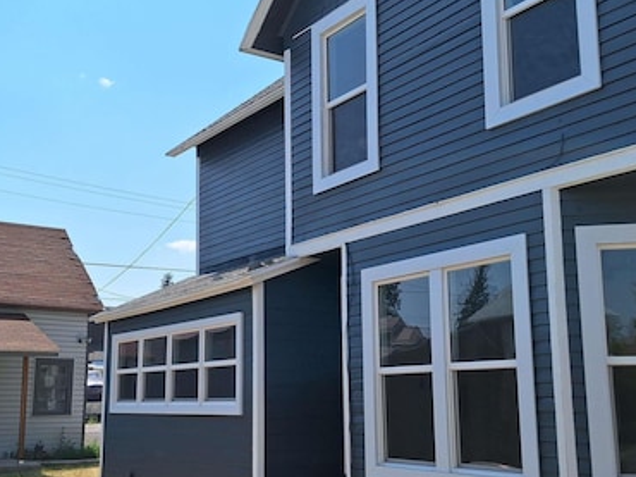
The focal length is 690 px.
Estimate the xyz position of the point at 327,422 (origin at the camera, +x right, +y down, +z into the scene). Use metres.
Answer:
(0.11, 2.17, 7.96)

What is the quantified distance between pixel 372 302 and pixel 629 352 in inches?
94.8

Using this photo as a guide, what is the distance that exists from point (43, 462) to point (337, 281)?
10480 millimetres

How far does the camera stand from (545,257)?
5.41 metres

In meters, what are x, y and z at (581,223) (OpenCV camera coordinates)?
(1.97, -0.10, 5.38)

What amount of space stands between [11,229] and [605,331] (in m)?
17.9

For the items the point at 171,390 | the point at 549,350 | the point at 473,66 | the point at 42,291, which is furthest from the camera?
the point at 42,291

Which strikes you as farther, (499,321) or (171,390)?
(171,390)

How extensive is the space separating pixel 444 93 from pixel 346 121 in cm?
148

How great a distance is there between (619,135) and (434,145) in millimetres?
1764

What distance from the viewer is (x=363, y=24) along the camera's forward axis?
25.4 feet

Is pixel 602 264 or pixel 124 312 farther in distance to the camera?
pixel 124 312

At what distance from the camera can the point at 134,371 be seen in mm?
10064

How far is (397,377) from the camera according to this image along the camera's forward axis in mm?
6547

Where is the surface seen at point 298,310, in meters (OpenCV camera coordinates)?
(-0.24, 0.85, 7.97)

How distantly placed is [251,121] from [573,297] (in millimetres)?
6877

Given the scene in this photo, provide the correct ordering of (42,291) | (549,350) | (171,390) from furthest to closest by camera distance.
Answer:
(42,291)
(171,390)
(549,350)

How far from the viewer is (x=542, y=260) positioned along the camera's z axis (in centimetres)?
544

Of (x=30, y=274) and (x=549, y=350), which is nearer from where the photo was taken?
(x=549, y=350)

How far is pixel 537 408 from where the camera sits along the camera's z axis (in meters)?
5.26

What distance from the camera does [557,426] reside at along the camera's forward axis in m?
5.11

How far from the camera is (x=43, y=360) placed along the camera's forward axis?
54.0ft

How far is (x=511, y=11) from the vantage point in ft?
20.1
